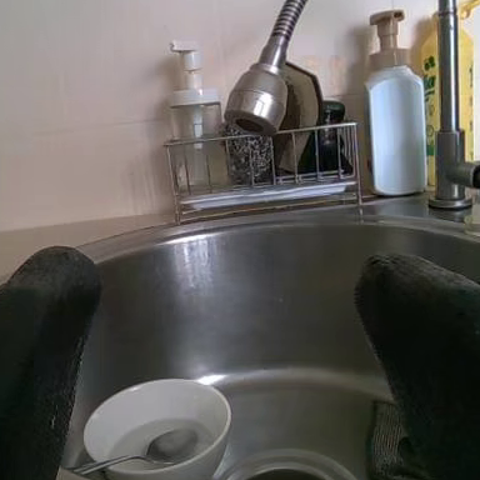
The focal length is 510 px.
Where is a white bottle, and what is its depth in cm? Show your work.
Position in the image: (395, 89)
Edges: (389, 11), (401, 194)
Size in pixels = √((401 − 389)² + (194 − 11)²) = 183 px
Actual size ≈ 18.3 cm
Distance from the camera = focal length × actual size / size in pixels = 510 × 18.3 / 183 = 51.0 cm
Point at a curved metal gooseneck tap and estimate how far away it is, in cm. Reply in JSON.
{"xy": [256, 103], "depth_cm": 33.7}
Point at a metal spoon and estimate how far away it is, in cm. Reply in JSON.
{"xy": [173, 446], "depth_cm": 41.9}
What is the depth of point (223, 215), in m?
0.54
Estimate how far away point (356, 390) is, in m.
0.48
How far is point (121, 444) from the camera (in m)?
0.41
